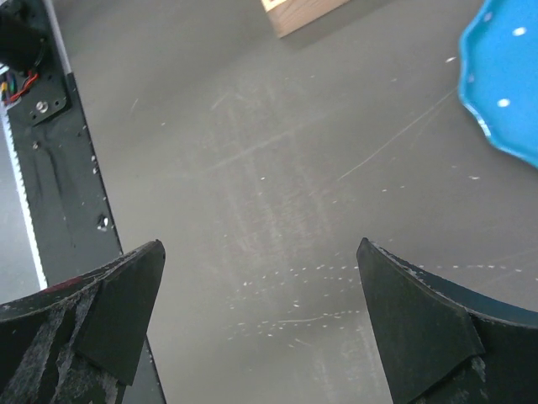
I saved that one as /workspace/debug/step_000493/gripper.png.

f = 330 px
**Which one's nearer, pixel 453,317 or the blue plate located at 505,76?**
pixel 453,317

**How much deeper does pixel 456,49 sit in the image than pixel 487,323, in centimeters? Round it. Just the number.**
24

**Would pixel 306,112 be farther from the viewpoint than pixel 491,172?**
Yep.

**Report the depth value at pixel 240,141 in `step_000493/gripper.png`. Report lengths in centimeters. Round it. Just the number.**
36

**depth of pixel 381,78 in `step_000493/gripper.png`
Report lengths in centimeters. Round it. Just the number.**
32

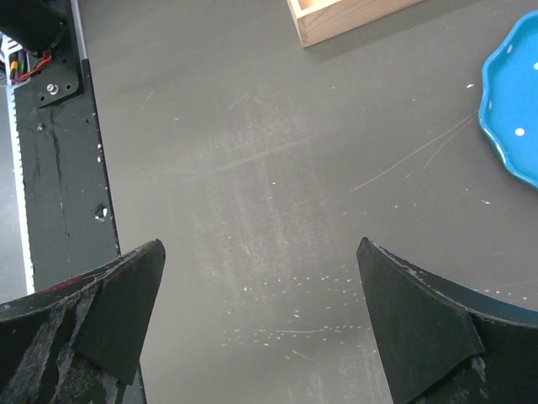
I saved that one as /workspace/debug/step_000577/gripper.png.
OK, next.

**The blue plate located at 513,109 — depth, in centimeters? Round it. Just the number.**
29

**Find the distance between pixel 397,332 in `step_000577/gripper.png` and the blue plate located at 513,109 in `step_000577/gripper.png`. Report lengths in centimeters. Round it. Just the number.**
29

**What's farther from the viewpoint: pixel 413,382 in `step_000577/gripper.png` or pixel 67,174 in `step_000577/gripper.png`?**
pixel 67,174 in `step_000577/gripper.png`

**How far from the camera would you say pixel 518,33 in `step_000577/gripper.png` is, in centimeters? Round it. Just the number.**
29

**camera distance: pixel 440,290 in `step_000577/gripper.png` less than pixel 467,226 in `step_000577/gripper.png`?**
Yep.

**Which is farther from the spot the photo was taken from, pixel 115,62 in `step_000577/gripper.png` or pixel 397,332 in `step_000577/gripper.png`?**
pixel 115,62 in `step_000577/gripper.png`

